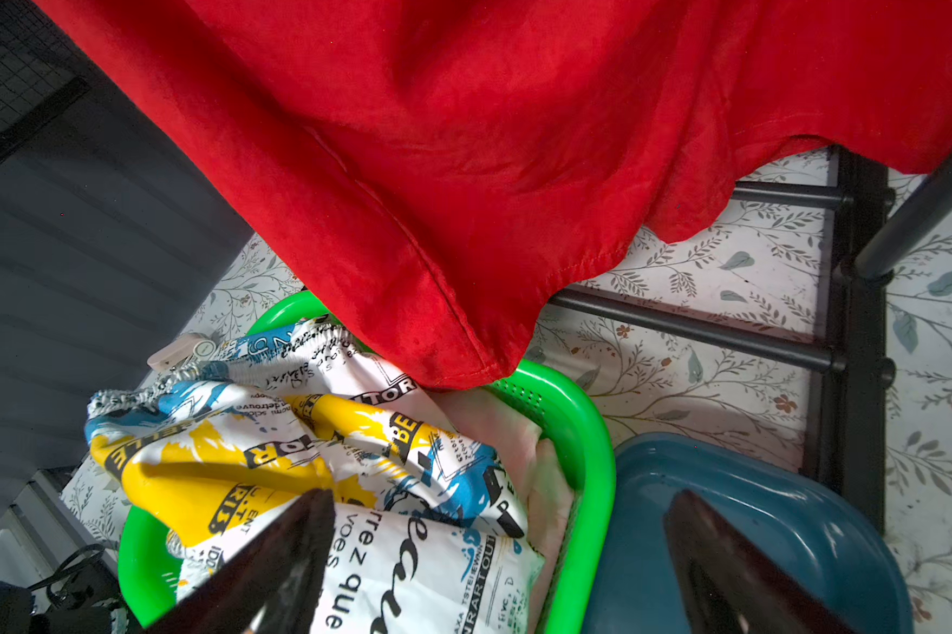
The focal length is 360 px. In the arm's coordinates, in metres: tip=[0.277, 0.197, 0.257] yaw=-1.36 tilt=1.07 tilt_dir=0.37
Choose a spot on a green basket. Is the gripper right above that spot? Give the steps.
Green basket: at (536, 389)
Going straight down, the gripper lands at: (575, 538)
Gap right in the image ≈ -0.022 m
Gap up in the image ≈ 0.091 m
Image right, in the arm's axes = (cos(yaw), sin(yaw)) = (cos(-1.36), sin(-1.36)) = (0.209, -0.978)
Image up, in the arm's axes = (-sin(yaw), cos(yaw)) = (0.978, 0.209)
Move = gap right · image right + gap up · image up = -0.022 · (0.209, -0.978) + 0.091 · (0.978, 0.209) = (0.084, 0.041) m
Target = tip + move = (0.277, 0.197) + (0.084, 0.041) = (0.361, 0.238) m
Distance to move = √(0.084² + 0.041²) = 0.093 m
Lined up (within 0.02 m)? 0.093 ≥ 0.02, so no
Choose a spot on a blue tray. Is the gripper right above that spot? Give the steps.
Blue tray: at (799, 522)
Going straight down, the gripper lands at: (575, 538)
Gap right in the image ≈ 0.144 m
Gap up in the image ≈ 0.011 m
Image right, in the arm's axes = (cos(yaw), sin(yaw)) = (cos(-1.36), sin(-1.36)) = (0.209, -0.978)
Image up, in the arm's axes = (-sin(yaw), cos(yaw)) = (0.978, 0.209)
Move = gap right · image right + gap up · image up = 0.144 · (0.209, -0.978) + 0.011 · (0.978, 0.209) = (0.041, -0.139) m
Target = tip + move = (0.277, 0.197) + (0.041, -0.139) = (0.318, 0.058) m
Distance to move = √(0.041² + (-0.139)²) = 0.145 m
Lined up (within 0.02 m)? 0.145 ≥ 0.02, so no
